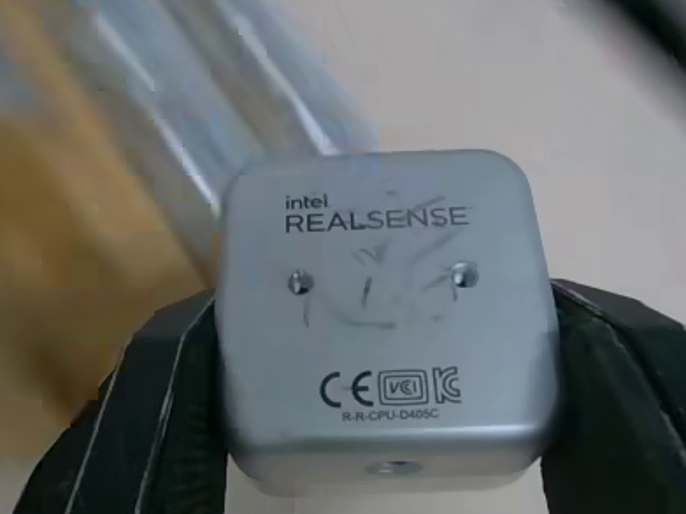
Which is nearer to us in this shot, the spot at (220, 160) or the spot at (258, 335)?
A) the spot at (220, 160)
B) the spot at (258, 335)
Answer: B) the spot at (258, 335)
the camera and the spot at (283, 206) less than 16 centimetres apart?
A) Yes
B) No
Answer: A) Yes
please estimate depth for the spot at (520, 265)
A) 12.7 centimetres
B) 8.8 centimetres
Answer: B) 8.8 centimetres
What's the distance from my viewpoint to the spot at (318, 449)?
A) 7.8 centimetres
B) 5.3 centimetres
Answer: A) 7.8 centimetres
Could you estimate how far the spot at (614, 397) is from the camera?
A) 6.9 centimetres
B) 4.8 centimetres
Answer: A) 6.9 centimetres
